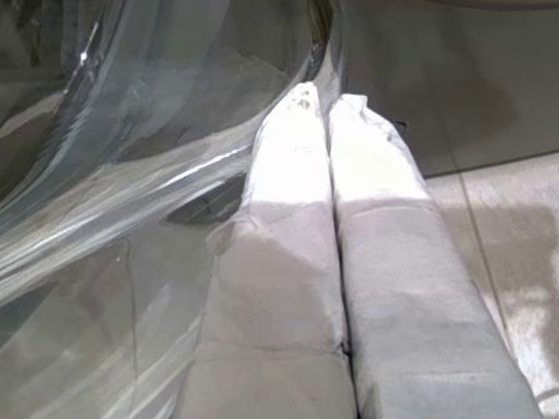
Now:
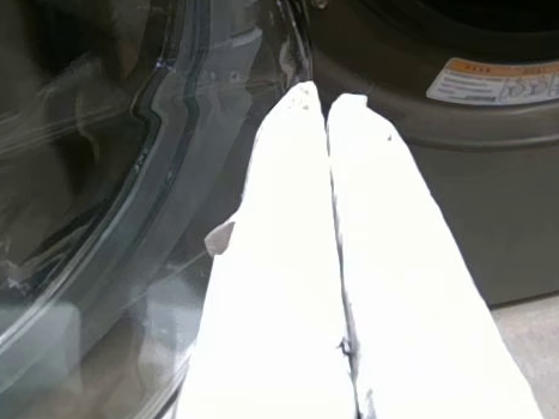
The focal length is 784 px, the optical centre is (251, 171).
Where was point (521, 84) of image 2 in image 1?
out of view
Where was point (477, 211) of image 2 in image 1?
[508, 69]
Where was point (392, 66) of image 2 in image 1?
out of view
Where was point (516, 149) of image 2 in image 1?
out of view
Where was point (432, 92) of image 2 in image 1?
out of view
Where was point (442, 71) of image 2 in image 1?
out of view
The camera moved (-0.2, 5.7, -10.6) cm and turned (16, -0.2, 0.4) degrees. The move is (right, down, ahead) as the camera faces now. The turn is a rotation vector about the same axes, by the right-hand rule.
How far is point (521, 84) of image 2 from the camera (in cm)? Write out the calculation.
Match in image 1: out of view, so can't triangulate
Estimated depth ≈ 66.4 cm
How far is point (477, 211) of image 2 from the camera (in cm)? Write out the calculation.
Match in image 1: (508, 69)
Lens distortion: small
Corrected for the turn = (508, 69) rotated by (-16, 0.2, -0.4) degrees = (512, 288)
Parallax in y = 288 - 211 = 77 px
Pixels from centre = 288 - 171 = 117 px
Depth = (focal length · move down - pixels from centre · move ahead) / parallax = (784 · 5.7 - 117 · (-10.6)) / 77 = (4468.8 - (-1240.2)) / 77 = 5709 / 77 = 74.1 cm
